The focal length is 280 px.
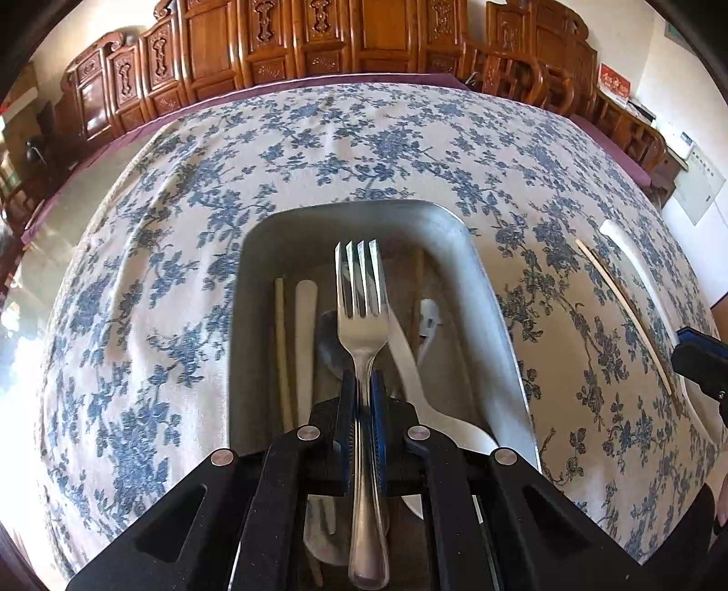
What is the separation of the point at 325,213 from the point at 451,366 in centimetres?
11.7

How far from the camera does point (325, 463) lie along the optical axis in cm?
7.1

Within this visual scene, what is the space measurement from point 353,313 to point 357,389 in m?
0.05

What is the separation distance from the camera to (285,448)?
72 millimetres

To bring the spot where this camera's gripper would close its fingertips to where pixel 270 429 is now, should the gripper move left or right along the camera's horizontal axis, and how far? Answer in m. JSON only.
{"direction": "left", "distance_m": 0.049}

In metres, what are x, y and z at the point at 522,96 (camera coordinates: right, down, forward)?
(0.463, -0.625, 0.539)

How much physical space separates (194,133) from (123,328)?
0.36m

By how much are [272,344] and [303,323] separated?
0.88 inches

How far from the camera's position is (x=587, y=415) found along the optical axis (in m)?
0.14

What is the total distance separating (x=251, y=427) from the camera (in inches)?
4.35

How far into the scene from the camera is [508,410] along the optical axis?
0.370 feet

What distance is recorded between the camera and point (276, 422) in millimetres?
137

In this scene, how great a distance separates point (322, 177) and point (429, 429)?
0.24 metres

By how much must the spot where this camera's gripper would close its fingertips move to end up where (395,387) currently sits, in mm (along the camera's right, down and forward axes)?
(18, 10, 25)

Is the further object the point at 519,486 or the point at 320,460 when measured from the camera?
the point at 320,460

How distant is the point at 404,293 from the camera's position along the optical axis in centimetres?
18.3

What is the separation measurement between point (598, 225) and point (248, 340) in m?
0.38

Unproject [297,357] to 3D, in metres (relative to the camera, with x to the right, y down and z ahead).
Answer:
(-0.037, 0.027, 0.153)

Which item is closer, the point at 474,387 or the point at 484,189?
the point at 474,387

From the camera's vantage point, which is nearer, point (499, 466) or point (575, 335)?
point (499, 466)

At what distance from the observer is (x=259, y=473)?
2.64 inches

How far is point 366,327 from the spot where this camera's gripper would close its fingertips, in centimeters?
2.8

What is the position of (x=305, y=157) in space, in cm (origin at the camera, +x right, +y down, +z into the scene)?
(-6.4, -16.6, 27.0)

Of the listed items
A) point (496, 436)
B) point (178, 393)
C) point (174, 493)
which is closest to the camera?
point (174, 493)

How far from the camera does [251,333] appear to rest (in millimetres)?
132

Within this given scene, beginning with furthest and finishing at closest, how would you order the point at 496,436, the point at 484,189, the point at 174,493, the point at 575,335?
the point at 484,189
the point at 575,335
the point at 496,436
the point at 174,493

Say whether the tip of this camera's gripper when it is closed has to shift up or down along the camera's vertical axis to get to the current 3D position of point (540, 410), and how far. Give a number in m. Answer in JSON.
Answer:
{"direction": "down", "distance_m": 0.031}
